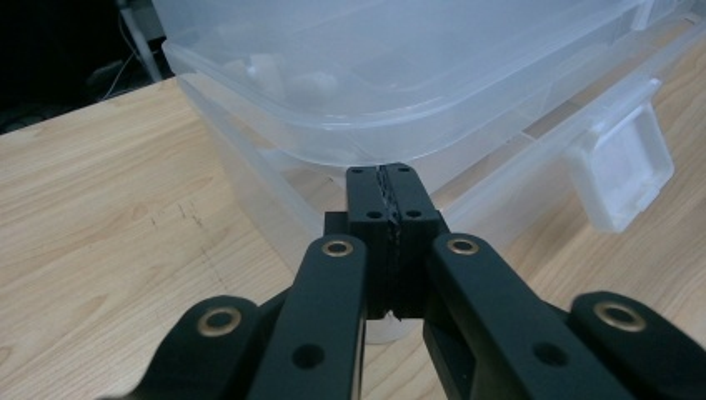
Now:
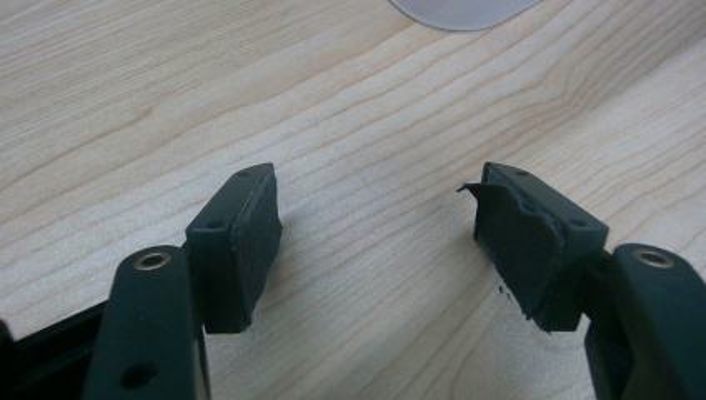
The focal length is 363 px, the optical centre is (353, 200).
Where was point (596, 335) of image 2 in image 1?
on the gripper
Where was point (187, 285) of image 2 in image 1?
on the gripper
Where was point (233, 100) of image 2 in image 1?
out of view
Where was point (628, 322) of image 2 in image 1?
on the gripper
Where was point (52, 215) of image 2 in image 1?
out of view
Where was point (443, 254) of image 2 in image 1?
out of view
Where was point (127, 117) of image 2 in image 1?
out of view
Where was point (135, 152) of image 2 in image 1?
out of view
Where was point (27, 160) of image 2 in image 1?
out of view
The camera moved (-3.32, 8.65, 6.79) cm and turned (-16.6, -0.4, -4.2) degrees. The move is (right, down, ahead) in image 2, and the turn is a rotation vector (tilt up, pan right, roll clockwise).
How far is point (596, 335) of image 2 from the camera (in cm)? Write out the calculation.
Same point in image 1: it moves with the camera, so can't triangulate
Estimated depth ≈ 6.9 cm
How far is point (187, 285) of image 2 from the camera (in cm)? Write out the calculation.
Same point in image 1: it moves with the camera, so can't triangulate
Estimated depth ≈ 5.8 cm
